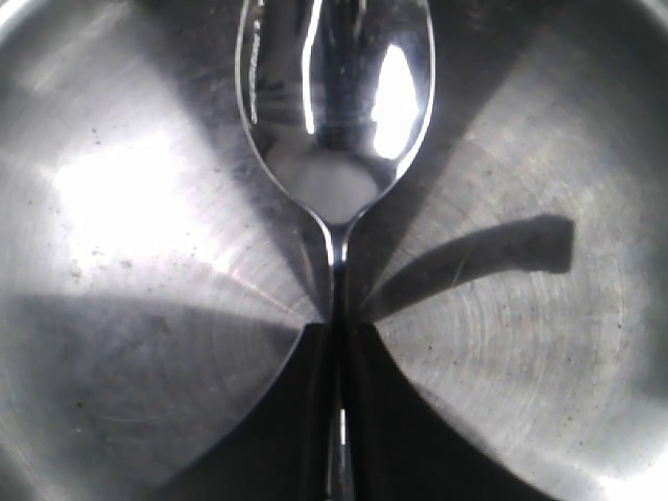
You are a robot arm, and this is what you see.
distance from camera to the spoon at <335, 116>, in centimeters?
10.4 cm
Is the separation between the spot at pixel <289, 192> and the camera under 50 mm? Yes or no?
no
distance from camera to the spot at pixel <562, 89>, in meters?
0.112 m
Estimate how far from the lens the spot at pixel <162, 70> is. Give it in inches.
4.4 in
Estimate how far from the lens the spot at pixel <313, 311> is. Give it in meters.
0.130 m
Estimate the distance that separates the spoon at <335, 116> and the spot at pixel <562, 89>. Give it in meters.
0.050 m
